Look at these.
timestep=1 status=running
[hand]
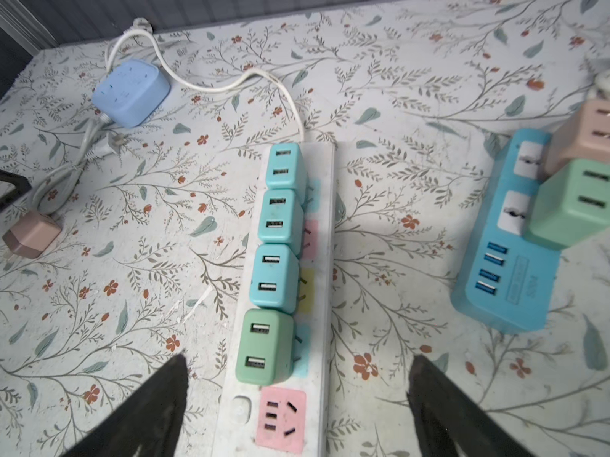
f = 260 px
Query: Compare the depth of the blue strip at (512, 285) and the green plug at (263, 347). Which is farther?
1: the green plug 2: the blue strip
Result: 2: the blue strip
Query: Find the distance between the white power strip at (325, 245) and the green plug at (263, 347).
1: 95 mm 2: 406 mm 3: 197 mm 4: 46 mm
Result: 1: 95 mm
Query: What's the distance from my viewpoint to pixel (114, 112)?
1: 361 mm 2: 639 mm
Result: 1: 361 mm
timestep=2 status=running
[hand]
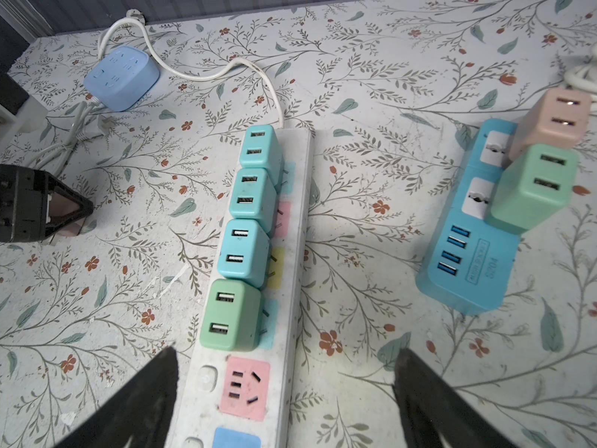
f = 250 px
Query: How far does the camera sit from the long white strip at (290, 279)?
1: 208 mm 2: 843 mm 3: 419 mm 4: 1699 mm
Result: 1: 208 mm
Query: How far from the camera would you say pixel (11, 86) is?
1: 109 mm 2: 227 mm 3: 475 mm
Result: 2: 227 mm
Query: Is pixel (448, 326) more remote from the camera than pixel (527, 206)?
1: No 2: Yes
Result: 2: Yes
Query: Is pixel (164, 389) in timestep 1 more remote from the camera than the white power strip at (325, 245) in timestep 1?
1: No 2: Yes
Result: 1: No
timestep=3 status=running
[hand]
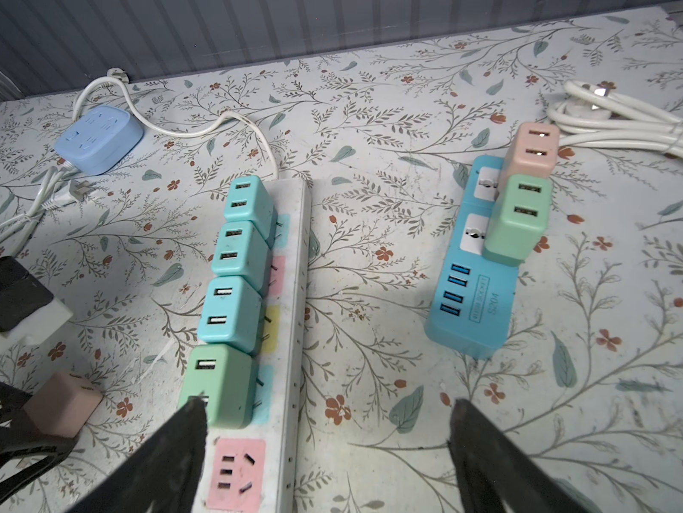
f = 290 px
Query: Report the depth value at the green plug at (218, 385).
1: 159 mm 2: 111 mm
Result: 1: 159 mm
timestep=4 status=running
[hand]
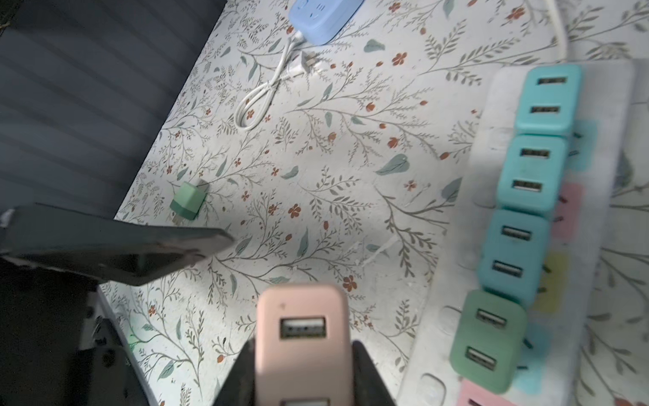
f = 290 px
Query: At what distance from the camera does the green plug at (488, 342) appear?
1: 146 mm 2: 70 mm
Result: 1: 146 mm
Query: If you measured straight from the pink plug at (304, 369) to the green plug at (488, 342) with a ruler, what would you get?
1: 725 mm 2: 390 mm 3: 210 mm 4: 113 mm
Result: 4: 113 mm
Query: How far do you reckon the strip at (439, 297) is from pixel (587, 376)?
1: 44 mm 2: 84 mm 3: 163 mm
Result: 2: 84 mm
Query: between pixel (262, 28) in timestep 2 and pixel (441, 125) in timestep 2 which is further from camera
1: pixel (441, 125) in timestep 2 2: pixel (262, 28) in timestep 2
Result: 2: pixel (262, 28) in timestep 2
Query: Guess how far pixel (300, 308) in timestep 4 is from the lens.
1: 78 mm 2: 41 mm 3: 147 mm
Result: 1: 78 mm
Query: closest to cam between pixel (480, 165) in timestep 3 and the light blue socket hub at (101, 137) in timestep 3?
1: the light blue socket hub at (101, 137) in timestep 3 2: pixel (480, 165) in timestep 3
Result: 2: pixel (480, 165) in timestep 3
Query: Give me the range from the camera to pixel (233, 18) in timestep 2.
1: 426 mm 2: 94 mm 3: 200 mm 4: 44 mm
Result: 1: 426 mm
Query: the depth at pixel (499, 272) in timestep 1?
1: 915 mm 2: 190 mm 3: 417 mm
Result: 2: 190 mm
